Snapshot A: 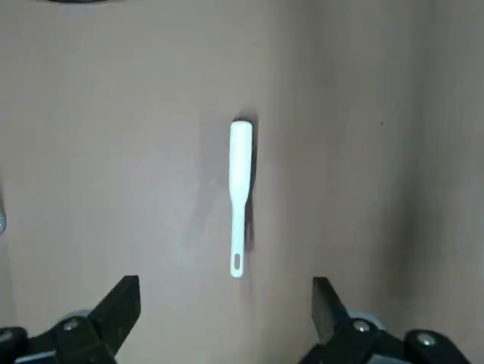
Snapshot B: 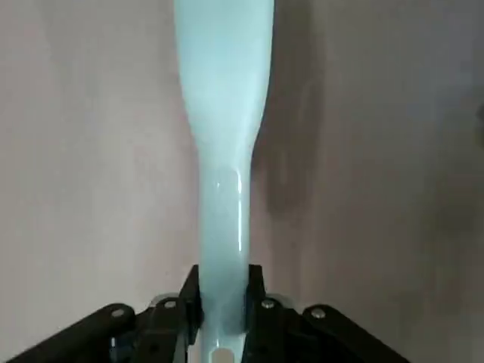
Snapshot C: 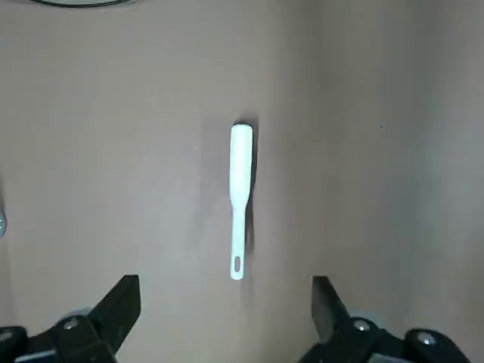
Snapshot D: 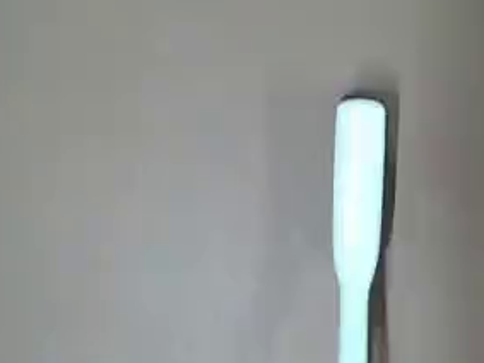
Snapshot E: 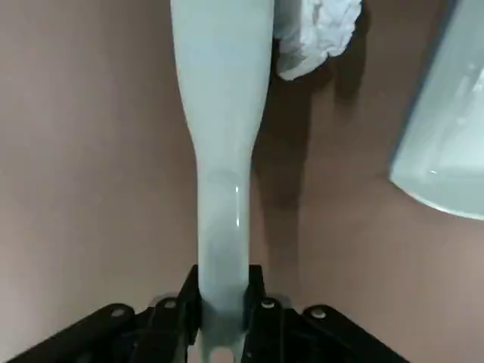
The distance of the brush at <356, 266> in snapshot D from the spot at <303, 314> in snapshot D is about 8.5 cm.
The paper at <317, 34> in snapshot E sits 15.3 cm from the camera.
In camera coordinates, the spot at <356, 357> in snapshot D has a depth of 51.9 cm.
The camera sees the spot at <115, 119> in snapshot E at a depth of 17.7 cm.
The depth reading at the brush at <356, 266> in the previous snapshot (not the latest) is 52.6 cm.
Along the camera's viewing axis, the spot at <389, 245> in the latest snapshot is 20.8 cm out.
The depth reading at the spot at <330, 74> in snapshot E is 16.2 cm.
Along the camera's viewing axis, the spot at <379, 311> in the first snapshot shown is 62.2 cm out.
